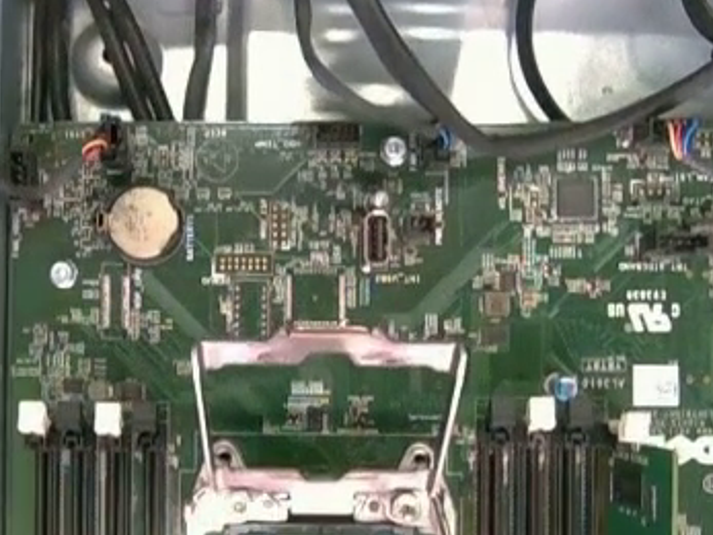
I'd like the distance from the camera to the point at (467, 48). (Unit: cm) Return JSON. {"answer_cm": 25.7}
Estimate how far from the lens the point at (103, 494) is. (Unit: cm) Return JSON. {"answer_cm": 21.8}
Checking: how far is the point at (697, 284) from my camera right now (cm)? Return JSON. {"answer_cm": 24.1}
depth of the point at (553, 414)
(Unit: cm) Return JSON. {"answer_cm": 21.6}
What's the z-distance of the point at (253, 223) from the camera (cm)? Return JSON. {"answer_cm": 23.3}
